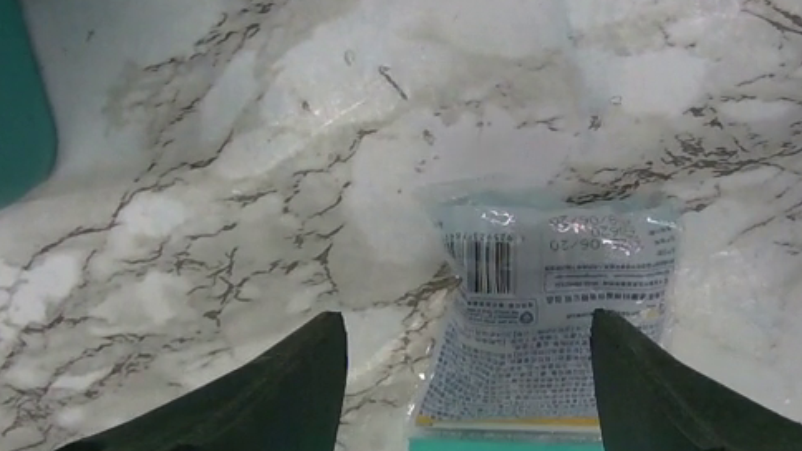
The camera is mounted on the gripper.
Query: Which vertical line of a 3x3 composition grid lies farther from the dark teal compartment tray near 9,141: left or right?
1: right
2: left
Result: 1
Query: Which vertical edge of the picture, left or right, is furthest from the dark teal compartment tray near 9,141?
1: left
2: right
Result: 2
